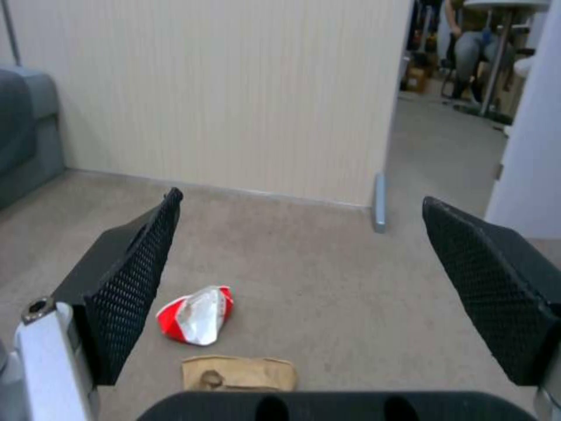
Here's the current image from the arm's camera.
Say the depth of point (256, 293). I'd say 70.4 cm.
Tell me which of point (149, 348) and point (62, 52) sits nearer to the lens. Should be point (149, 348).
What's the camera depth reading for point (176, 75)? 100.0 cm or so.
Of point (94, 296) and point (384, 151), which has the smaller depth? point (94, 296)
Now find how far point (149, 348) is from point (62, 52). Around 91.2 cm, point to point.
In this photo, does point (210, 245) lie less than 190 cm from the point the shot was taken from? yes
